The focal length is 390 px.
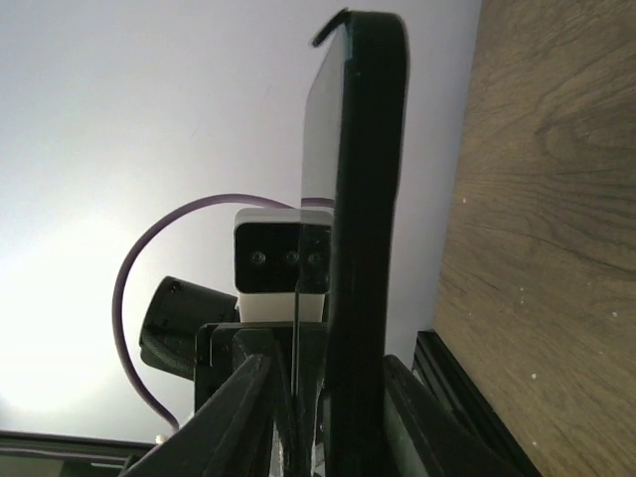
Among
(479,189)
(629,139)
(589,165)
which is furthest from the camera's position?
(479,189)

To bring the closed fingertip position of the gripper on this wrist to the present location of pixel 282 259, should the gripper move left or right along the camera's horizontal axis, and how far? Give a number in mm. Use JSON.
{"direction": "left", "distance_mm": 19}

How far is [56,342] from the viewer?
702mm

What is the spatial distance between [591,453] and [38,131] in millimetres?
811

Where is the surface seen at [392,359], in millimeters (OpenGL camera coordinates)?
(17, -27, -88)

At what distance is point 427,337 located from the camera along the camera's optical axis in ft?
2.186

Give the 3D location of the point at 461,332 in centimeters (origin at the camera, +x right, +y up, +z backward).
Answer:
(18.9, -12.2, -50.2)

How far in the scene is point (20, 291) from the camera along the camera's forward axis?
0.683 m

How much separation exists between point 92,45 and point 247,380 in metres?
0.711

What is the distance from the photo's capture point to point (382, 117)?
68mm

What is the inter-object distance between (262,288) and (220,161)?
47.3 centimetres

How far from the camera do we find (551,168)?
340mm

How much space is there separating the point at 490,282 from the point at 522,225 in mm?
84

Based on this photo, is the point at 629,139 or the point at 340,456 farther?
the point at 629,139

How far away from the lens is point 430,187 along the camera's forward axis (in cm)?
64.7

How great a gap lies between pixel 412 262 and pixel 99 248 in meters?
0.543

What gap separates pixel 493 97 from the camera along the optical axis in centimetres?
47.1

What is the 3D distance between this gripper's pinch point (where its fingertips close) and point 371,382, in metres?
0.022

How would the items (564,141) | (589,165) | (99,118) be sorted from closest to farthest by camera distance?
(589,165), (564,141), (99,118)

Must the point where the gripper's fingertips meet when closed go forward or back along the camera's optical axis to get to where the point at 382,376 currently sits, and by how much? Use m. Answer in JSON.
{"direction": "back", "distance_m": 0.019}

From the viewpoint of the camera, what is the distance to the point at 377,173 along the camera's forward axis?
0.070 meters

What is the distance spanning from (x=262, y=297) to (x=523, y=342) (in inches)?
10.76

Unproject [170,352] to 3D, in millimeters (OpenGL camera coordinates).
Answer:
(-104, -81, -276)

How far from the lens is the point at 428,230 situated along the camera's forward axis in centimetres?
66.0

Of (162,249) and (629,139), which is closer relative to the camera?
(629,139)

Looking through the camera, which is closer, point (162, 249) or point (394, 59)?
point (394, 59)

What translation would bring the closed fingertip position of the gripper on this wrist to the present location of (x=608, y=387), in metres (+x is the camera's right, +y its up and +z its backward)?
(0.193, -0.064, -0.160)
